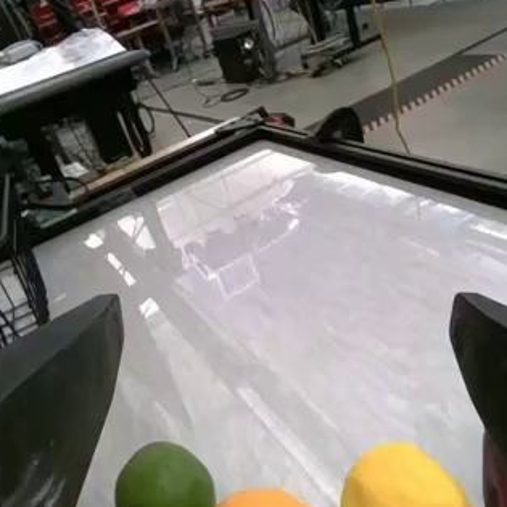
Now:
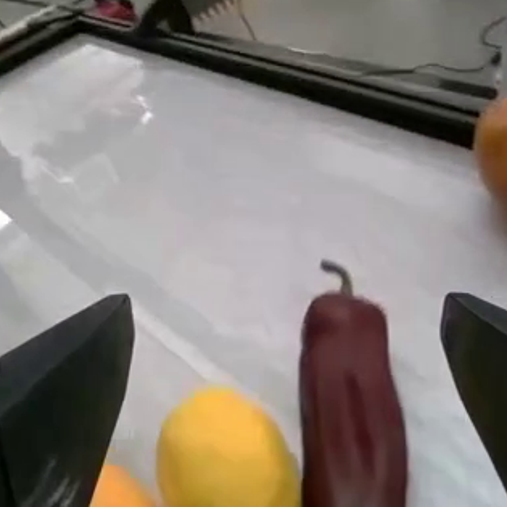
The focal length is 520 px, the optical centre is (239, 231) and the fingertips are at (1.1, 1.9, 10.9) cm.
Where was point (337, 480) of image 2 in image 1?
out of view
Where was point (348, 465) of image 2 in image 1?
out of view
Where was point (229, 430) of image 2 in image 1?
[419, 480]
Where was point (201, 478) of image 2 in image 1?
out of view
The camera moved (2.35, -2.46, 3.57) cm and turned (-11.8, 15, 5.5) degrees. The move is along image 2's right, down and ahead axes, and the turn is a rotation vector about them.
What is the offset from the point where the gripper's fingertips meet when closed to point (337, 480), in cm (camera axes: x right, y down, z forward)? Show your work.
Match in image 1: out of view, so can't triangulate
Depth ≈ 17.5 cm
Right of the camera = (x - centre x) × depth / focal length = (337 - 239) × 17.5 / 520 = 3.3 cm
Down from the camera = (y - centre y) × depth / focal length = (480 - 231) × 17.5 / 520 = 8.4 cm
From the fingertips = (right, down, depth) - fingertips = (3.3, 8.4, 17.5) - (1.1, 1.9, 10.9) = (2.2, 6.5, 6.6) cm
Between the fingers? no
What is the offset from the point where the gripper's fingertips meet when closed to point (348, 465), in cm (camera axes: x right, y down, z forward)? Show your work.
Match in image 1: out of view, so can't triangulate
Depth ≈ 17.7 cm
Right of the camera = (x - centre x) × depth / focal length = (348 - 239) × 17.7 / 520 = 3.7 cm
Down from the camera = (y - centre y) × depth / focal length = (465 - 231) × 17.7 / 520 = 8.0 cm
From the fingertips = (right, down, depth) - fingertips = (3.7, 8.0, 17.7) - (1.1, 1.9, 10.9) = (2.6, 6.1, 6.8) cm
Between the fingers? no
